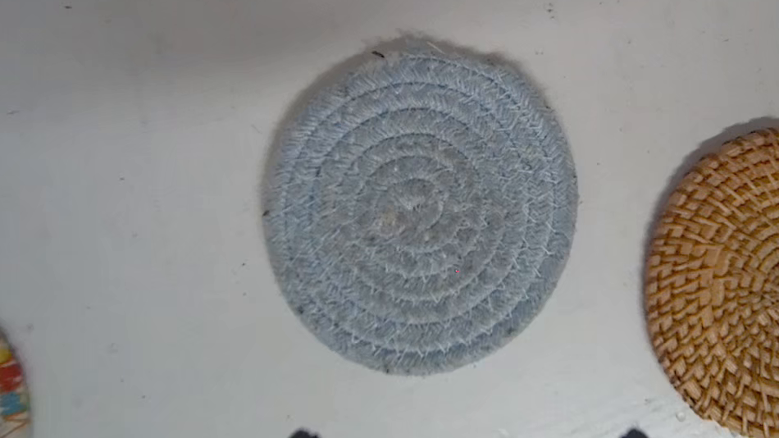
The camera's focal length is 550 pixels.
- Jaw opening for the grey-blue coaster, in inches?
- 4.2 inches
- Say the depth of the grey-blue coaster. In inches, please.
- 7.6 inches
